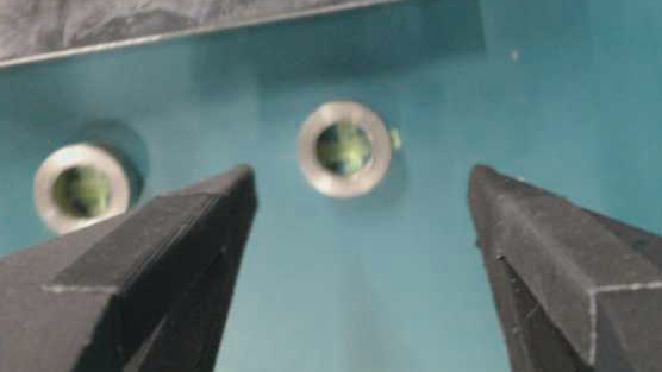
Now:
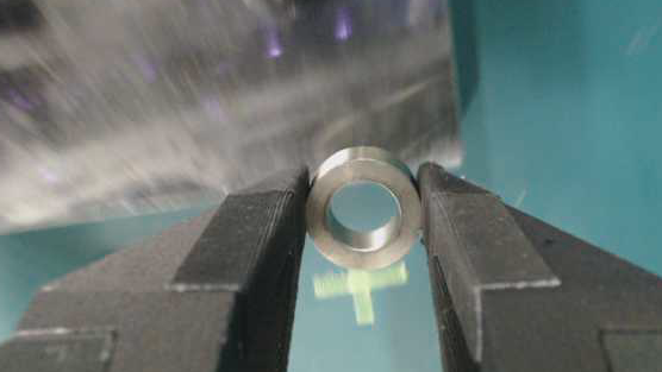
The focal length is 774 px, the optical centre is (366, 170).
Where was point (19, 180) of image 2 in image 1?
out of view
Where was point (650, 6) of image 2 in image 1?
out of view
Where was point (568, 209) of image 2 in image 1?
[569, 63]
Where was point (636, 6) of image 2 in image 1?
out of view
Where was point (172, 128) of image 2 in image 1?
out of view
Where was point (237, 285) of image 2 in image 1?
on the gripper
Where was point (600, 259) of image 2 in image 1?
on the gripper
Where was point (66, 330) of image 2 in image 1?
out of view
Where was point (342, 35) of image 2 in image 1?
out of view
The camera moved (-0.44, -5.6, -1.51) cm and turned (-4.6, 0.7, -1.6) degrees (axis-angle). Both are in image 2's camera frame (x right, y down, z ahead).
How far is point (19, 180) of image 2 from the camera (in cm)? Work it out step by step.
Match in image 1: out of view, so can't triangulate
Depth by eye ≈ 19.2 cm
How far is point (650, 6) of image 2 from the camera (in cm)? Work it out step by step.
Match in image 1: out of view, so can't triangulate
Depth by eye ≈ 21.0 cm
